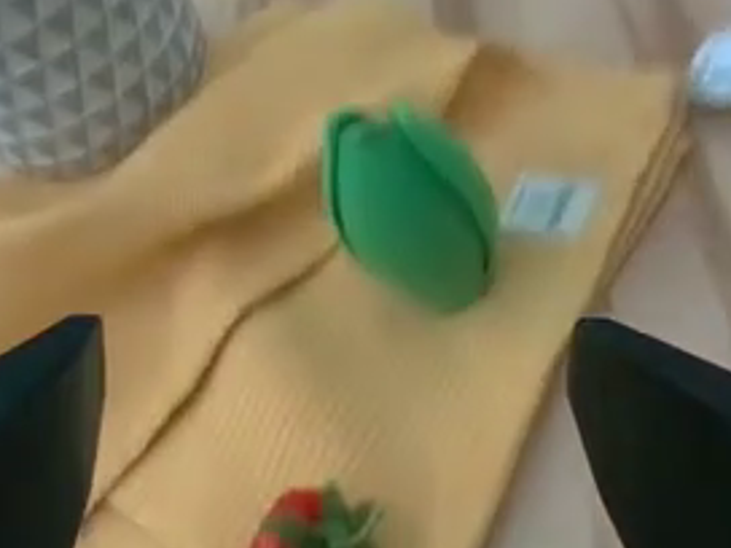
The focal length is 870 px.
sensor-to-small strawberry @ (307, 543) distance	0.26 m.
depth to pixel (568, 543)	0.28 m.
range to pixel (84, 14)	0.35 m.
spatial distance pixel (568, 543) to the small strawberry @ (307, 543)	0.08 m.
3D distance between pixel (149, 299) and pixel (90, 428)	0.26 m.
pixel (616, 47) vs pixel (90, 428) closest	Pixel (90, 428).
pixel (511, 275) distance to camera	0.32 m.
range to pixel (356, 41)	0.38 m.
